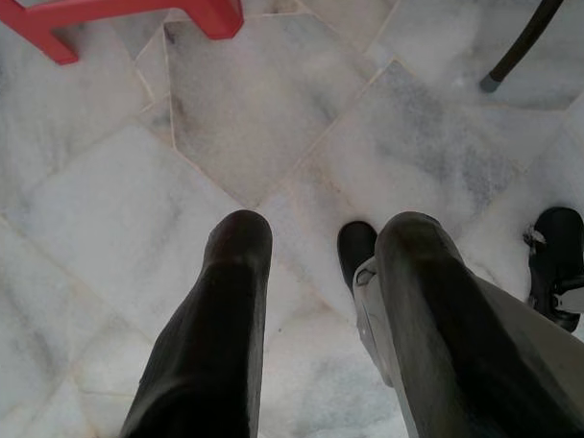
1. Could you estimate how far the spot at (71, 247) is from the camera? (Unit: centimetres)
Roughly 68.8 centimetres from the viewpoint.
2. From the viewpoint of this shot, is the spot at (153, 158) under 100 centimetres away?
Yes.
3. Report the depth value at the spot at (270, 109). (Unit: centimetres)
Looks like 64.0 centimetres.
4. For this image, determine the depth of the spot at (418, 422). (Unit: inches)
That's 3.1 inches.
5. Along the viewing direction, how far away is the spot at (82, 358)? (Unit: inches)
Roughly 27.4 inches from the viewpoint.
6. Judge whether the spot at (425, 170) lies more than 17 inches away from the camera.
Yes.
